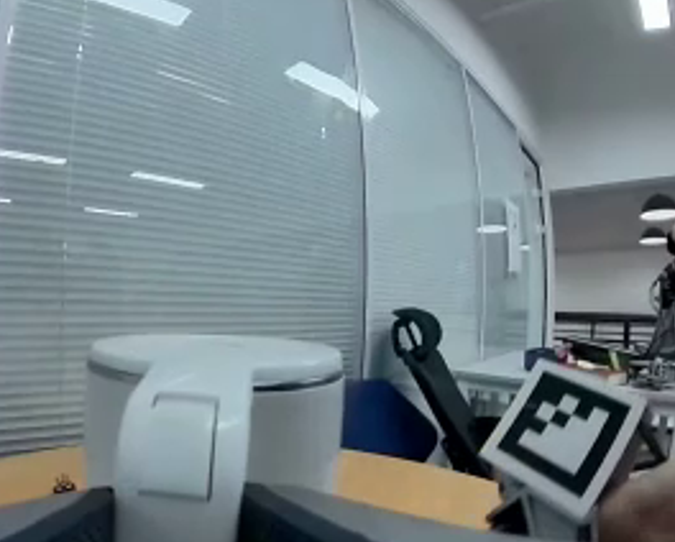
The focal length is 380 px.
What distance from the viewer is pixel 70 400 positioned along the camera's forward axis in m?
0.563

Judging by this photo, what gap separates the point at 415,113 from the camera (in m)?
1.693

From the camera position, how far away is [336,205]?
3.930 feet

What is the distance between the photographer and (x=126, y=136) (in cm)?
68.9

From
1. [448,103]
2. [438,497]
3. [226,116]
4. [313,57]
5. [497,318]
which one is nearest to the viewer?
[438,497]

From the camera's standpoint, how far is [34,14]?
53.6 cm

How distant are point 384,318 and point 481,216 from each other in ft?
3.825

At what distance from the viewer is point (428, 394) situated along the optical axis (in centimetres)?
110.4

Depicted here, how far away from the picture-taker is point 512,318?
269.7 cm

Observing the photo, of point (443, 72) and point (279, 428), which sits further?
point (443, 72)

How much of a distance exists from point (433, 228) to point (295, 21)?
97.1 centimetres

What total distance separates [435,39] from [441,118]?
0.514 m

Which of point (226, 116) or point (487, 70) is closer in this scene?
point (226, 116)

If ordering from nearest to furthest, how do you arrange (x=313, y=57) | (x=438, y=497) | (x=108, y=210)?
(x=438, y=497) < (x=108, y=210) < (x=313, y=57)

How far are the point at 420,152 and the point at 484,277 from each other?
875 mm

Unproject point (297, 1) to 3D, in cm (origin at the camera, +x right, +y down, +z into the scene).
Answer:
(-7.1, -88.2, 116.4)

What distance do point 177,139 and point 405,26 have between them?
1.473 meters

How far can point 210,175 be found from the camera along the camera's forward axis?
0.848 meters

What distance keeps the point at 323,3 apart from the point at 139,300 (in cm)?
121.7

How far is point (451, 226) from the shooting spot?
6.168 ft

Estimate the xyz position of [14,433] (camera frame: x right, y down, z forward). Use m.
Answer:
(-0.543, 0.289, 0.472)

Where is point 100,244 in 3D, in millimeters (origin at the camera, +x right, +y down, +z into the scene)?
(-438, -60, 634)
